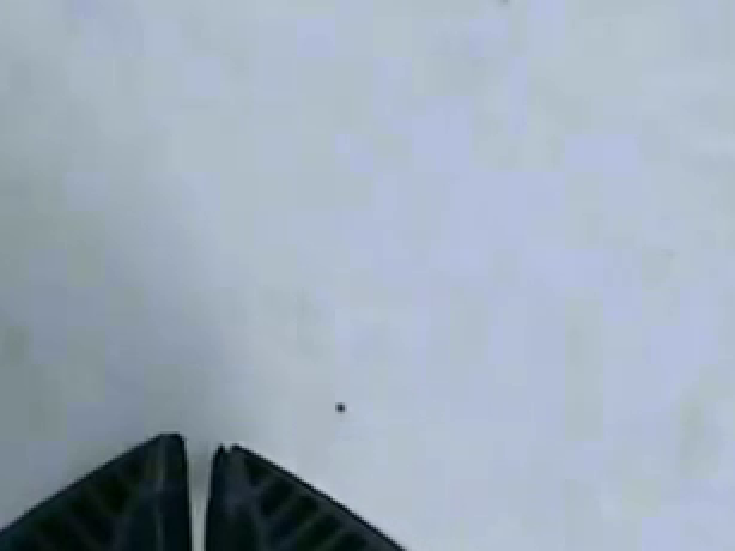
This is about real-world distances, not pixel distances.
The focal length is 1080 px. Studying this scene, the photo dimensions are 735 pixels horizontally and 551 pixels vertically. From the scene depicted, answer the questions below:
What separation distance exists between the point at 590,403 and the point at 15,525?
65 millimetres

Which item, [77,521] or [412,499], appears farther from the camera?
[412,499]

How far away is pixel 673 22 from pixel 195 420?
0.066 metres

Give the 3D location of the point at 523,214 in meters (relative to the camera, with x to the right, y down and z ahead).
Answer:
(0.017, -0.007, 0.119)

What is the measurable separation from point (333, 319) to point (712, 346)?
4.2 centimetres

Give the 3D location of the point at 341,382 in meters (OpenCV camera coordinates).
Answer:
(-0.003, 0.012, 0.123)

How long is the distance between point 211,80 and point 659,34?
0.046 m

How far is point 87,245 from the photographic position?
0.115 meters

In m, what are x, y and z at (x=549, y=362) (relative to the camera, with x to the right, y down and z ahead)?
(0.020, 0.010, 0.125)

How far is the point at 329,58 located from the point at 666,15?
34mm

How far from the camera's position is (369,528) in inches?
4.30

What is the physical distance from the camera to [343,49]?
0.369ft

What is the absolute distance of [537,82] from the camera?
11.6 centimetres

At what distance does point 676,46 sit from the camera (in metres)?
0.116

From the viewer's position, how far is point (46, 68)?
11.0 centimetres

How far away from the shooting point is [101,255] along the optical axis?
0.116m

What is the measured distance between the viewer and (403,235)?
11.9 cm

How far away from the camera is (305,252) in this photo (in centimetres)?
11.8

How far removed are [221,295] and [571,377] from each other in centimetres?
4.1
